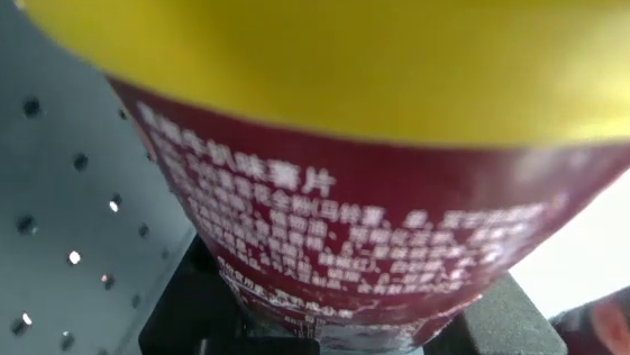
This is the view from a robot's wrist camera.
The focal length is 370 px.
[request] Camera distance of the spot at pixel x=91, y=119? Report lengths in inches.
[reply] 4.6in
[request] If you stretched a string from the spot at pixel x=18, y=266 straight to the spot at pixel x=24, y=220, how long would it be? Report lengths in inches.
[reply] 0.6in
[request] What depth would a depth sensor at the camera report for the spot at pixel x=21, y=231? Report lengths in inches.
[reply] 4.0in
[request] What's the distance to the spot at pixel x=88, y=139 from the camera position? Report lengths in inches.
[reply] 4.6in
